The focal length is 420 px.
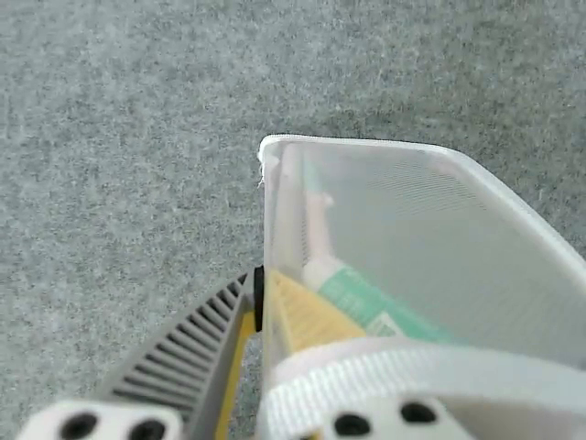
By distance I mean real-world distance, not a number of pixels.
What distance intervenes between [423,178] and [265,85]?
8.6 cm

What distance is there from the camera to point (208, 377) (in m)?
0.069

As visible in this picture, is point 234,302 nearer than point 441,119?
Yes

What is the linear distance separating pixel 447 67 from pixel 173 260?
0.172 meters

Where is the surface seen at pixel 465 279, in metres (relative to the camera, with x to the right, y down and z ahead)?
(0.078, 0.028, 0.180)

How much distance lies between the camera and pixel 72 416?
55mm

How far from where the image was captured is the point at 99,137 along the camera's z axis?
0.207 metres

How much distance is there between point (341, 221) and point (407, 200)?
0.029 metres

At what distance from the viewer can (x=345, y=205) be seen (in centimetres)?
17.4

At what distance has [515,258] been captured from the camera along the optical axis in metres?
0.182

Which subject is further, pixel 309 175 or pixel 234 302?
pixel 309 175

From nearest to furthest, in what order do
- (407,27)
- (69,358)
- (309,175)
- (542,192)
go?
(309,175), (407,27), (542,192), (69,358)

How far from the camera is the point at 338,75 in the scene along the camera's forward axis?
20.1cm

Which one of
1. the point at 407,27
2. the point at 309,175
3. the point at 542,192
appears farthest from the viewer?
the point at 542,192

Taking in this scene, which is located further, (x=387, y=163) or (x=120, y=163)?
(x=120, y=163)

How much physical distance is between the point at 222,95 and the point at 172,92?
0.077ft

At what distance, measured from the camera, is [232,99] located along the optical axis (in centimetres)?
20.3

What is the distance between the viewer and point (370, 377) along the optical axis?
65 millimetres

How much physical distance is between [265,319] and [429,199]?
0.359ft

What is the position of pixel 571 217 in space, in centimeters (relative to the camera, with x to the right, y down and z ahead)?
(15.7, 0.2, 22.7)

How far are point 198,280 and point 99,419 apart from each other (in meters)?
0.182

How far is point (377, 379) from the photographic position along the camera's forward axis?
0.065m

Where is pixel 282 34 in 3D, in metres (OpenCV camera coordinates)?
(0.000, -0.084, 0.194)
